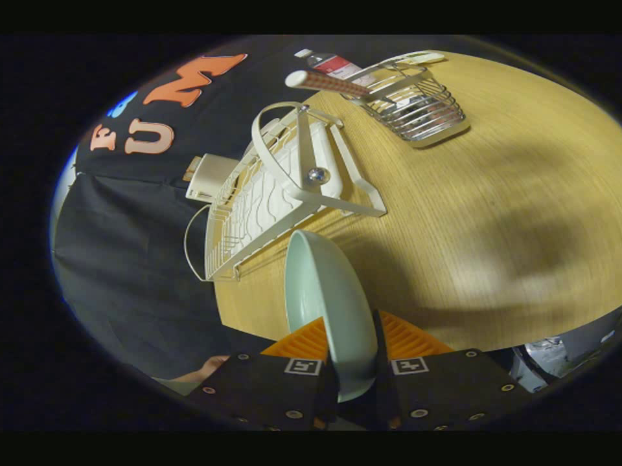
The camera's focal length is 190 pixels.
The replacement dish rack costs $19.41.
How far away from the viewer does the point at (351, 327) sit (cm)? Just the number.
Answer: 8.6
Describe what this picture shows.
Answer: A gripper with orange fingers holds a pale green dish near a cream dish rack on a wooden table, with a metal wire basket and a bottle with a red label farther back.
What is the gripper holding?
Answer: A pale green dish
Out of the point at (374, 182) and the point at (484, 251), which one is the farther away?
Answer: point at (374, 182)
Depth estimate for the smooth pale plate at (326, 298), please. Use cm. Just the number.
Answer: 9.4
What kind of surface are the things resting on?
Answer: They are on a light wood-grain tabletop.
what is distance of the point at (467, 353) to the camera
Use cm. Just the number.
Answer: 5.3
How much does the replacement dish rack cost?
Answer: $19.41
